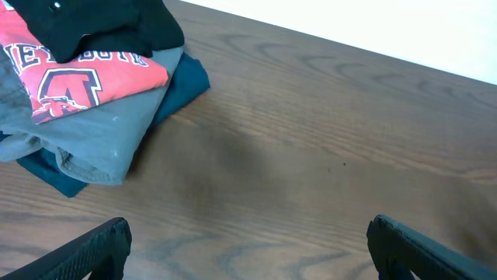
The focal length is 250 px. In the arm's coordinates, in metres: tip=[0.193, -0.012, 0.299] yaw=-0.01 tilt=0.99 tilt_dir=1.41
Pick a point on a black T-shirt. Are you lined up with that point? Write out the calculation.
Black T-shirt: at (102, 22)
Going straight down, the gripper lands at: (197, 267)
Gap right in the image: about -0.156 m
Gap up in the image: about 0.256 m
Image right, in the arm's axes = (cos(yaw), sin(yaw)) = (cos(-0.01), sin(-0.01)) = (1.000, -0.010)
Image up, in the arm's axes = (-sin(yaw), cos(yaw)) = (0.010, 1.000)
Move = gap right * image right + gap up * image up = -0.156 * (1.000, -0.010) + 0.256 * (0.010, 1.000) = (-0.153, 0.258) m
Target = tip + move = (0.193, -0.012) + (-0.153, 0.258) = (0.040, 0.246) m
Distance to move = sqrt((-0.153)^2 + 0.258^2) = 0.300 m
Lined up (within 0.02 m)? 0.300 >= 0.02, so no
